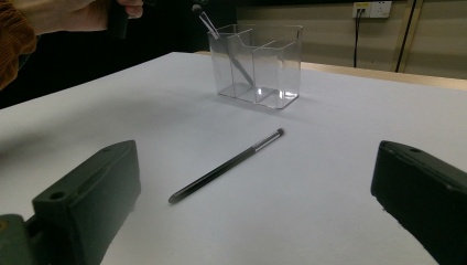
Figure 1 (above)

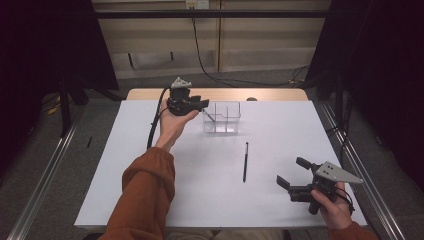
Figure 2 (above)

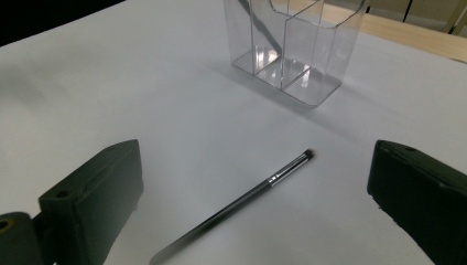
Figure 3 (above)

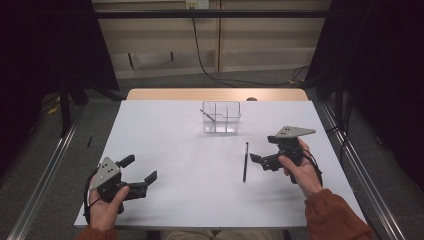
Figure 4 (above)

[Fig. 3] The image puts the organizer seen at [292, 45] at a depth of 8.4 inches.
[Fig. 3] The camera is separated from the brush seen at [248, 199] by 7.3 inches.
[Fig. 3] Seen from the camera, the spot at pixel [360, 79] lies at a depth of 10.3 inches.
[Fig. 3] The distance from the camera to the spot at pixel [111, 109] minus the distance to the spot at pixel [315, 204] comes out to 3.6 inches.
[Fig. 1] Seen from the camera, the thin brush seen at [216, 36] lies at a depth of 13.5 inches.
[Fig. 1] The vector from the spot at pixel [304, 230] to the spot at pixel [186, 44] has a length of 43.8 inches.
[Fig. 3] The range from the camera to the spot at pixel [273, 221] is 6.8 inches.
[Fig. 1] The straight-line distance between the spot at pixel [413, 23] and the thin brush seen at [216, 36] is 49.7 inches.
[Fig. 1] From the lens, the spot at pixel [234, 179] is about 9.0 inches away.
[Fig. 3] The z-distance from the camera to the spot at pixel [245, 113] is 9.7 inches.
